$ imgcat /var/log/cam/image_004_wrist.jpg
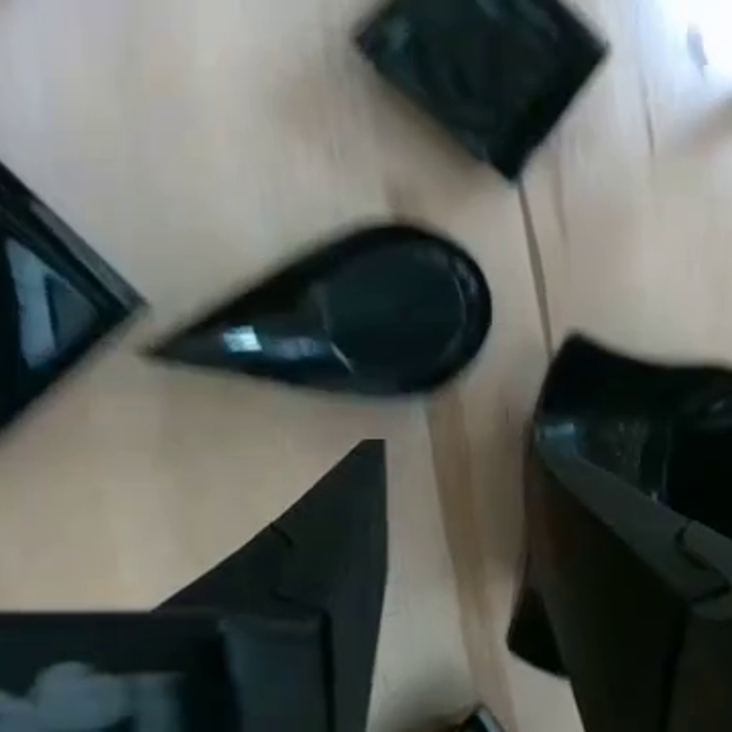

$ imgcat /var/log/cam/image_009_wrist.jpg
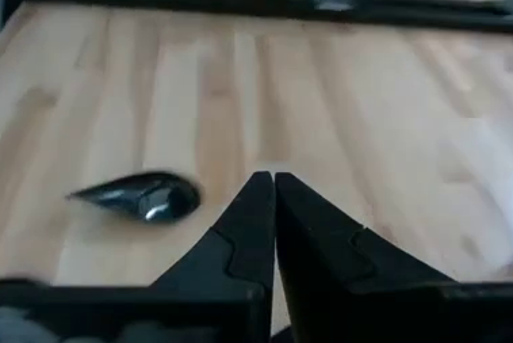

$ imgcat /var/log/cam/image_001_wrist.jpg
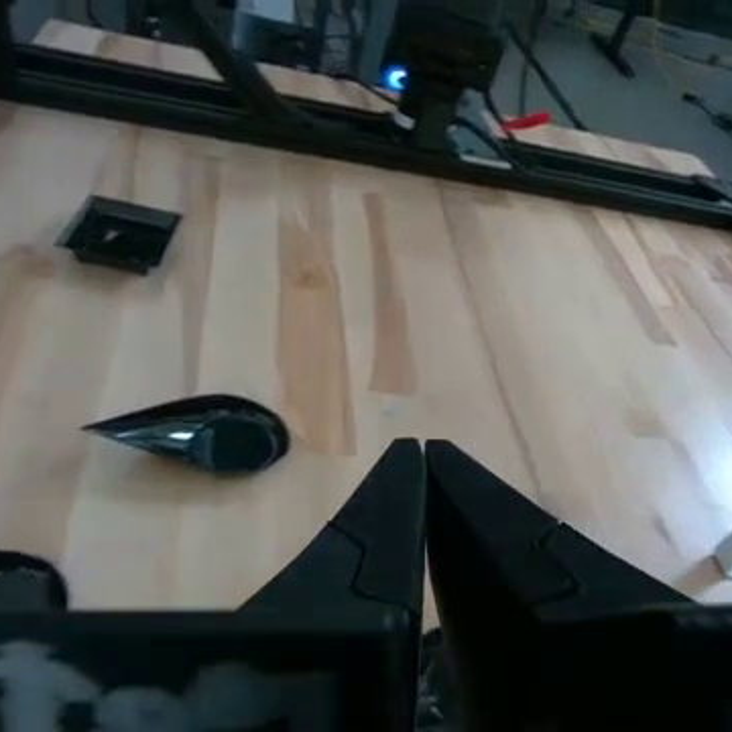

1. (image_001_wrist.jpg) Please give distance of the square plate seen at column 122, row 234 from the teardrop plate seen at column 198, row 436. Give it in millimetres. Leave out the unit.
172
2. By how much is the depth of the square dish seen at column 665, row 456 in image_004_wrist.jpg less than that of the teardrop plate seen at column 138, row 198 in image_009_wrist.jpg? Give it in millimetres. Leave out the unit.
130
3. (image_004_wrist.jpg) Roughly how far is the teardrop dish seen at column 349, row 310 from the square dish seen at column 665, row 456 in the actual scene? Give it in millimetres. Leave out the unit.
101
